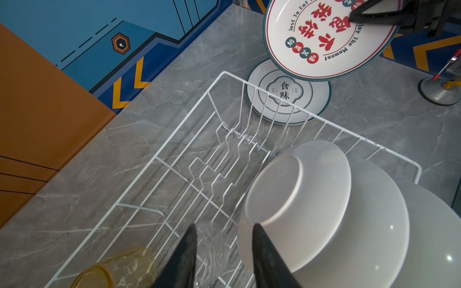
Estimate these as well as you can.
**Question:** If this photo were printed and then turned round through a full circle, which side would the yellow tumbler located at [117, 269] be on, right or left?
**Answer:** left

**Question:** If the image gets a direction arrow showing which way the gripper must move to reach the yellow tumbler located at [117, 269], does it point left or right?
**Answer:** left

